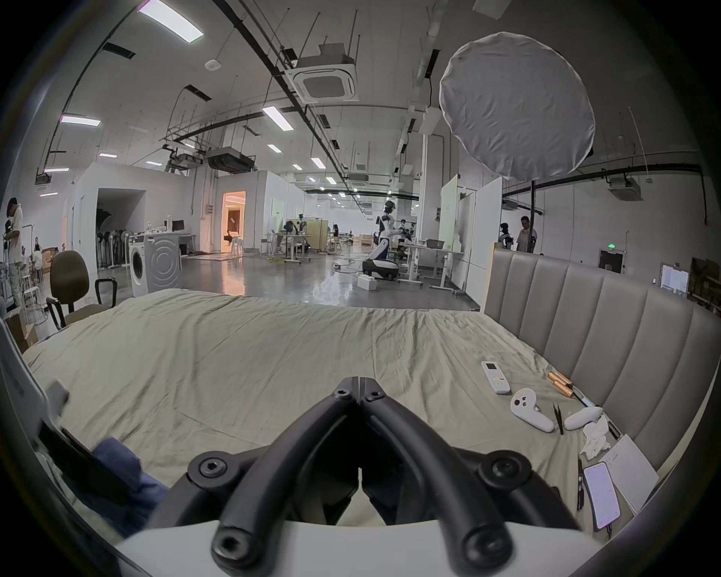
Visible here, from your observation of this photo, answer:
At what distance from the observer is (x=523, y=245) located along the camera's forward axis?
3.123 m

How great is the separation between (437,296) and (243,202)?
6.998 meters

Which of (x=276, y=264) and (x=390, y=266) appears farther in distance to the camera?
(x=276, y=264)

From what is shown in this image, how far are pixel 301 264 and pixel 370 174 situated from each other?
443.6 centimetres

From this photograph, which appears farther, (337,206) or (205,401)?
(337,206)

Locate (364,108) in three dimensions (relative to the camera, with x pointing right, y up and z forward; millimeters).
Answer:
(114, 5437, 4911)

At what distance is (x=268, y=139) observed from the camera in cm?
583.0

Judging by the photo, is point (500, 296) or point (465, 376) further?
point (500, 296)

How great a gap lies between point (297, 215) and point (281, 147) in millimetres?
2664

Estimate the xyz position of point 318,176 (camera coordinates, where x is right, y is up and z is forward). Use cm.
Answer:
(-154.6, 409.3, 699.3)

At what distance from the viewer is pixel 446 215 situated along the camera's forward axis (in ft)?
12.648

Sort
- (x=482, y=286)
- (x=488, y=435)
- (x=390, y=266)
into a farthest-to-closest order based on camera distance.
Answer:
(x=390, y=266) > (x=482, y=286) > (x=488, y=435)

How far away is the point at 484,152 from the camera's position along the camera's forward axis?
88.2 cm

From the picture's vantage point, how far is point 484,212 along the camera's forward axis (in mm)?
2559

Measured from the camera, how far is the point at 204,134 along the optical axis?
14.852 feet

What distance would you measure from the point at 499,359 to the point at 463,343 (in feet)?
0.491

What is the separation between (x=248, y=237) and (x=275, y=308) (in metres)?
6.787

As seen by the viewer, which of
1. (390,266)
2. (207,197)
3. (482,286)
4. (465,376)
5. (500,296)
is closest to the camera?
(465,376)

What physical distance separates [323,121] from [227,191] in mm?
4096

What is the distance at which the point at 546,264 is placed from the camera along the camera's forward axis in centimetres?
57.3

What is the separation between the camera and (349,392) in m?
0.090

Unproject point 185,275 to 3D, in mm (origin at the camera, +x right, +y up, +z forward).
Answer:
(-3588, 283, 3394)

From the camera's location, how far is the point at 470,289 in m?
3.038
